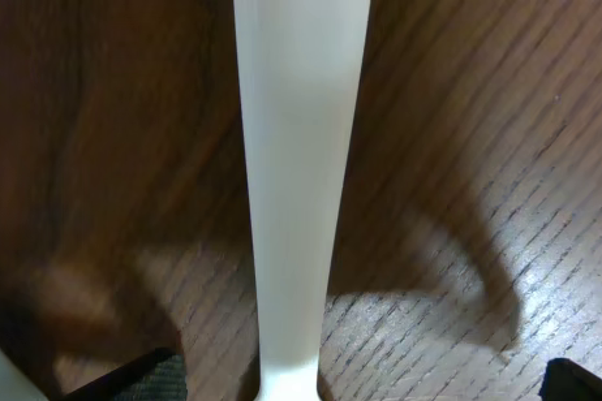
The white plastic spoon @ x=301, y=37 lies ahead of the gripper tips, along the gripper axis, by 0.6 cm.
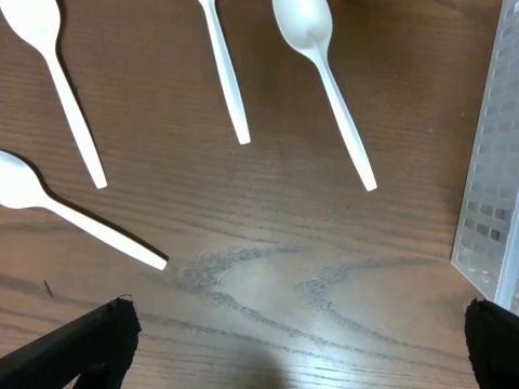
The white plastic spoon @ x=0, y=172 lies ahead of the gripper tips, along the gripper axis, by 17.2 cm.
